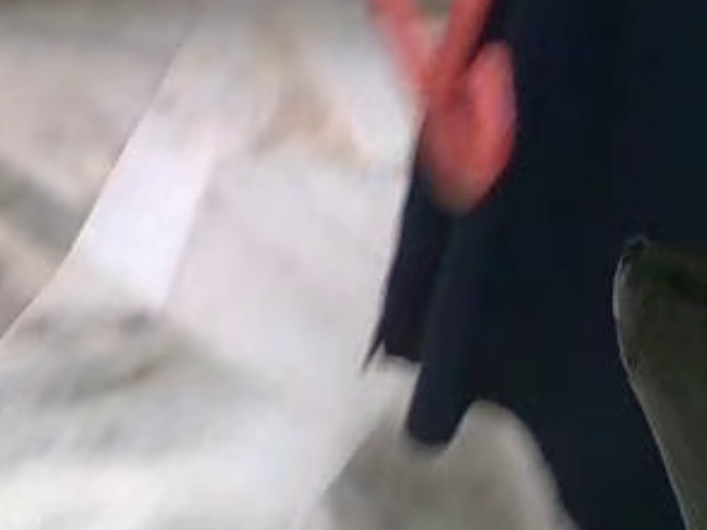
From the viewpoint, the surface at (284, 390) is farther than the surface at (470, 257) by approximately 38.1cm.
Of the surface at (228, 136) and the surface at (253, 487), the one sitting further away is the surface at (228, 136).
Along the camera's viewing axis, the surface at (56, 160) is 108.8cm out.
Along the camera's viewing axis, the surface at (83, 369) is 93.6cm out.
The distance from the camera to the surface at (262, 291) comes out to 102.0cm.
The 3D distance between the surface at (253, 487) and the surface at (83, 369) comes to 19.6cm.
